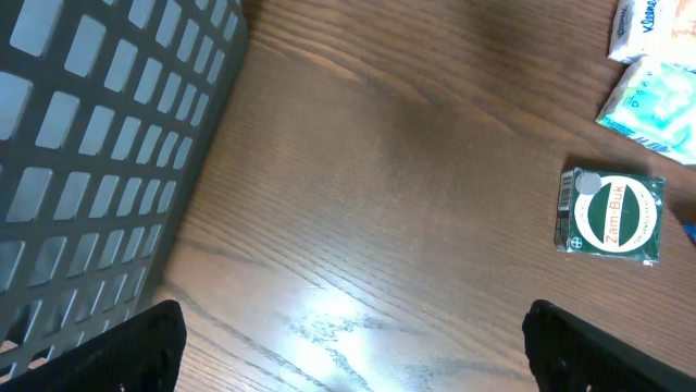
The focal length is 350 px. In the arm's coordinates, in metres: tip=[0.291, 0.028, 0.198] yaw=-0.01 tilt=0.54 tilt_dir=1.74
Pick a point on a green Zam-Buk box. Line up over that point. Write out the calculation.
Green Zam-Buk box: at (610, 201)
Spot straight below the gripper: (374, 255)
Offset right in the picture ~ 0.174 m
Offset up in the picture ~ 0.044 m
Picture right, in the arm's axes = (cos(yaw), sin(yaw)) = (cos(-0.01), sin(-0.01)) = (1.000, -0.010)
Picture up, in the arm's axes = (-sin(yaw), cos(yaw)) = (0.010, 1.000)
Move = offset right * picture right + offset up * picture up = 0.174 * (1.000, -0.010) + 0.044 * (0.010, 1.000) = (0.174, 0.042) m
Target = tip + move = (0.291, 0.028) + (0.174, 0.042) = (0.465, 0.070) m
Distance to move = sqrt(0.174**2 + 0.042**2) = 0.179 m
Already lined up (within 0.02 m)? 0.179 >= 0.02, so no
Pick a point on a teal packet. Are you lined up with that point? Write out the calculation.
Teal packet: at (648, 110)
Spot straight below the gripper: (374, 255)
Offset right in the picture ~ 0.199 m
Offset up in the picture ~ 0.110 m
Picture right, in the arm's axes = (cos(yaw), sin(yaw)) = (cos(-0.01), sin(-0.01)) = (1.000, -0.010)
Picture up, in the arm's axes = (-sin(yaw), cos(yaw)) = (0.010, 1.000)
Move = offset right * picture right + offset up * picture up = 0.199 * (1.000, -0.010) + 0.110 * (0.010, 1.000) = (0.200, 0.108) m
Target = tip + move = (0.291, 0.028) + (0.200, 0.108) = (0.491, 0.136) m
Distance to move = sqrt(0.200**2 + 0.108**2) = 0.227 m
Lined up (within 0.02 m)? 0.227 >= 0.02, so no
